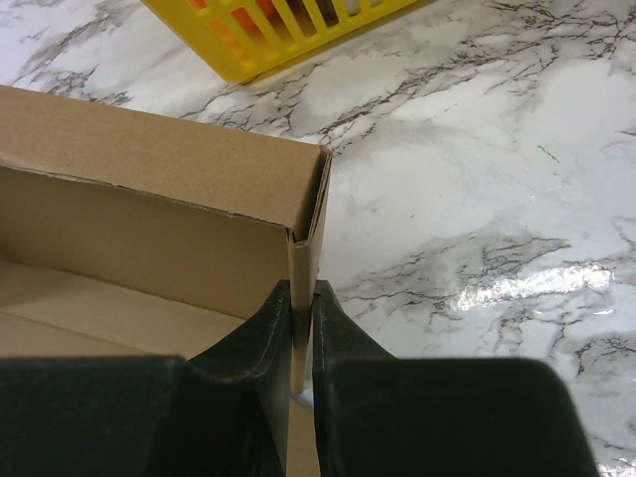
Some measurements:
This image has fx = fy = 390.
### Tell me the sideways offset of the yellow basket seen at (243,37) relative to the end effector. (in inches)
1.4 inches left

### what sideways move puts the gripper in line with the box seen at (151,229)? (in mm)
66 millimeters left

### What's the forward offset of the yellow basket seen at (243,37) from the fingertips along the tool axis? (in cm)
15.1 centimeters

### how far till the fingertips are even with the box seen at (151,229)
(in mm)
30 millimeters

